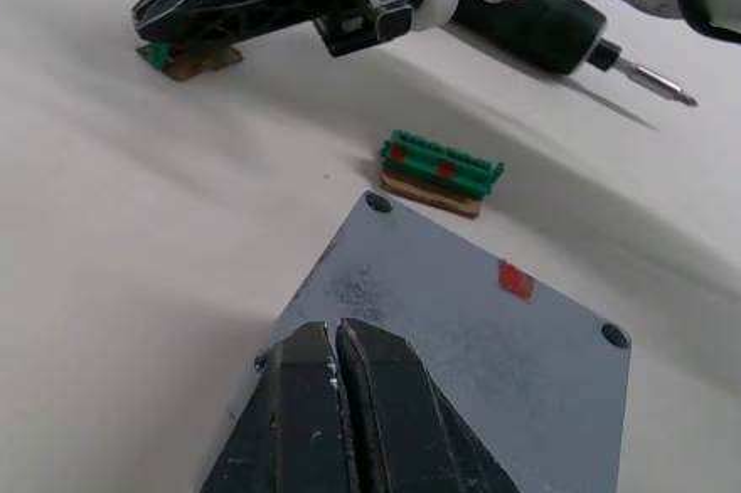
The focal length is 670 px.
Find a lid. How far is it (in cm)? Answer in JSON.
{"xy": [472, 342], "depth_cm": 14.8}
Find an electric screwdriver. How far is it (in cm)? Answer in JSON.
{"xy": [565, 36], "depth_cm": 35.4}
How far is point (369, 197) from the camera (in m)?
0.170
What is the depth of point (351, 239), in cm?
15.6
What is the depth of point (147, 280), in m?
0.199
